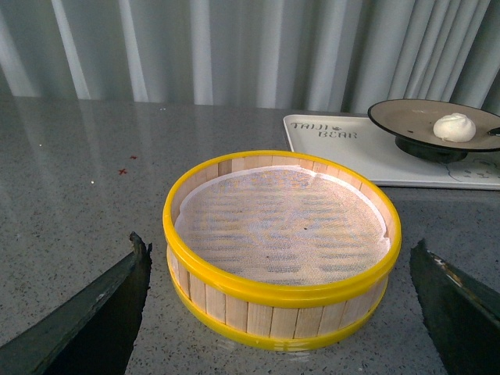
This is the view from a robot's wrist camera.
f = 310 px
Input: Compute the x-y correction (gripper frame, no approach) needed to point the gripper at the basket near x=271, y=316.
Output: 0.7 centimeters right; 11.3 centimeters down.
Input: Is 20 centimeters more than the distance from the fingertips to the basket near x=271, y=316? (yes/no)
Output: Yes.
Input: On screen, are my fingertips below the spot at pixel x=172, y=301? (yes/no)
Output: No.
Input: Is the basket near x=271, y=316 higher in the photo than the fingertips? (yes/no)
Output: No.
